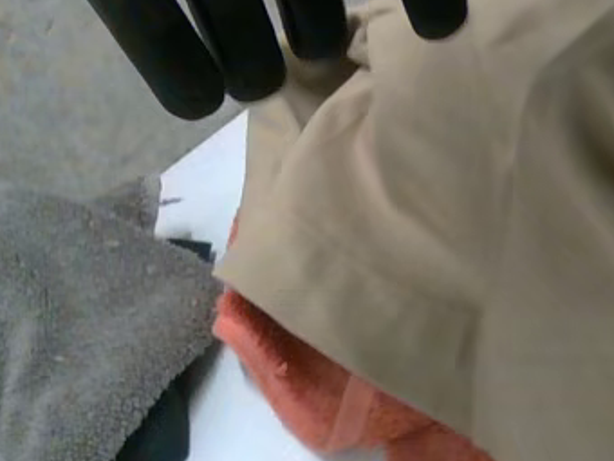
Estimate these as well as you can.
- Which has more distance from the camera: the surface at (177, 248) or the surface at (232, 188)?
- the surface at (232, 188)
- Taking depth into account, what's the distance between the surface at (212, 310) and the surface at (232, 188)?
- 19.3 cm
- From the camera, how far is the surface at (73, 0)?
- 58.3 cm
- Checking: how far is the surface at (212, 310) from my camera right now?
- 33.4 cm
- Please compute the straight-line distance between the surface at (73, 0) and the surface at (177, 248).
- 31.8 cm
